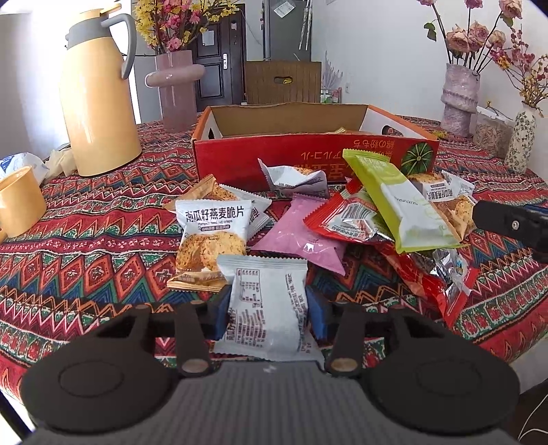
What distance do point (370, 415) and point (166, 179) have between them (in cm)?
35.2

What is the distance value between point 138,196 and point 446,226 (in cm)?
33.6

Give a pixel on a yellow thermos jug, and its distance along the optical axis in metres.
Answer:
(99, 89), 0.302 metres

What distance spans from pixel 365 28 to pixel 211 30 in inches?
141.23

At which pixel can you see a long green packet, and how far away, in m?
(401, 202), 0.165 m

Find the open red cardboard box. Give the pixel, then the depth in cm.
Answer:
(308,154), 27.6 cm

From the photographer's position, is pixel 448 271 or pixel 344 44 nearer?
pixel 448 271

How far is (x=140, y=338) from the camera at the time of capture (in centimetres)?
6.9

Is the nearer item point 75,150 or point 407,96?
point 75,150

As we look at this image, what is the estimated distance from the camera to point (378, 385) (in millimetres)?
48

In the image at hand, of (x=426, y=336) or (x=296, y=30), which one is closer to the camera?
(x=426, y=336)

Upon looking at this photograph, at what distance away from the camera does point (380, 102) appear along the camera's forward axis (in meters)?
1.355

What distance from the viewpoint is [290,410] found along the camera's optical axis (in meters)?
0.044

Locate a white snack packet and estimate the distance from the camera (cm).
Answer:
(267, 294), 13.3 cm

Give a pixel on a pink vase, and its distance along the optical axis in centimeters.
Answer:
[176,89], 50.4 centimeters

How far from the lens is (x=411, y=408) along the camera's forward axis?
0.038 metres

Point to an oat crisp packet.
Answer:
(211, 226)

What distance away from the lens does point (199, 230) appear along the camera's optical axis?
201 mm

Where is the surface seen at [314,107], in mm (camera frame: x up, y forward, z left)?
(234, 454, -84)

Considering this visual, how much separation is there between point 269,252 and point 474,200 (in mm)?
250

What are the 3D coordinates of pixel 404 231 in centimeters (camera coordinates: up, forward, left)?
(-0.2, 14.1, -8.1)

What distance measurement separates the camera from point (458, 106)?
1.890 feet

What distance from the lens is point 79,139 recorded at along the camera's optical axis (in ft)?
1.084
